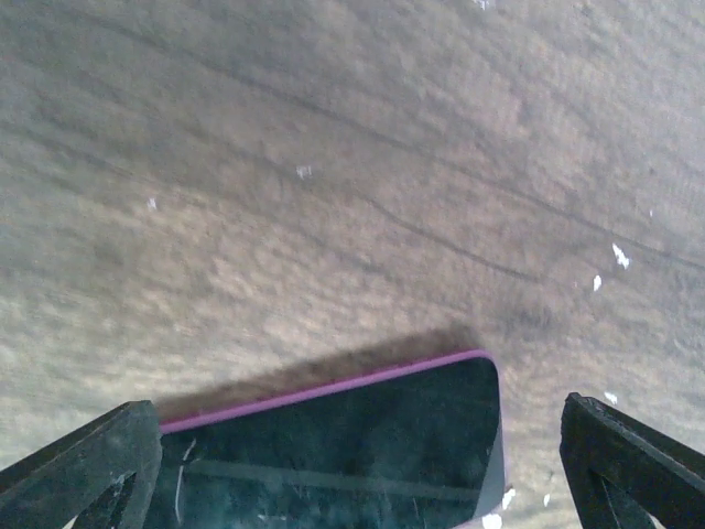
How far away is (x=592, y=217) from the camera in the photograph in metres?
0.199

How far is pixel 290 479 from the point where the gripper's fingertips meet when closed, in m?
0.067

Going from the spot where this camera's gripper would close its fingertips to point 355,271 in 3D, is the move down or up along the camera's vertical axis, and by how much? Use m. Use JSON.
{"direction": "up", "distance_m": 0.033}

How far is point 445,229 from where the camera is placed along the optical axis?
0.170 metres

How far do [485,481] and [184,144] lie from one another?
17.1 cm

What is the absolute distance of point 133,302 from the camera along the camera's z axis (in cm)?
13.1

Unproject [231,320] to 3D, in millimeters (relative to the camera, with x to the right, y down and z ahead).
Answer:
(-41, 17, 143)

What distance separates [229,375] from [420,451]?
7.7cm

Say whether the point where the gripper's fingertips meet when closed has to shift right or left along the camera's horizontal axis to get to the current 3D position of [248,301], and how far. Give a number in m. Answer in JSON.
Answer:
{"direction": "left", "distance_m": 0.037}

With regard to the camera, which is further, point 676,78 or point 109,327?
point 676,78

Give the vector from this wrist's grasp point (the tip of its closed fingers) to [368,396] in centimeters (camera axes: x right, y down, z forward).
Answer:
(0.3, 1.1, 5.9)

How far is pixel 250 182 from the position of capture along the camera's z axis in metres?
0.141

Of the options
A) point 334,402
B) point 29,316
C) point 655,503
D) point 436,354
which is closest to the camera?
point 655,503

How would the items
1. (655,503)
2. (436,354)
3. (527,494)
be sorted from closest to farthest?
1. (655,503)
2. (436,354)
3. (527,494)

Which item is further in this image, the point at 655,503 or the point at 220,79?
the point at 220,79

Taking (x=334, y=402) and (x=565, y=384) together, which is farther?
(x=565, y=384)

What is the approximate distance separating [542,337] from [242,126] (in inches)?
6.04

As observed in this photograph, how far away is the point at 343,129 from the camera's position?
151 mm

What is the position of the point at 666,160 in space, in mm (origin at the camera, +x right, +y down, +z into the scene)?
(156, -54, 215)

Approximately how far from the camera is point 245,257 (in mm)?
143

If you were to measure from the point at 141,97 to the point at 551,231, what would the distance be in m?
0.167

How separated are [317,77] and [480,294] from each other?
0.105 metres

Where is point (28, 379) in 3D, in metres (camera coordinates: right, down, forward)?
(-0.095, 0.032, 0.123)

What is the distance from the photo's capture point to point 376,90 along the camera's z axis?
154 mm

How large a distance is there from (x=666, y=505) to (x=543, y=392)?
0.141m

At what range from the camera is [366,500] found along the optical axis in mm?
156

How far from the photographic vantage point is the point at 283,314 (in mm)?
149
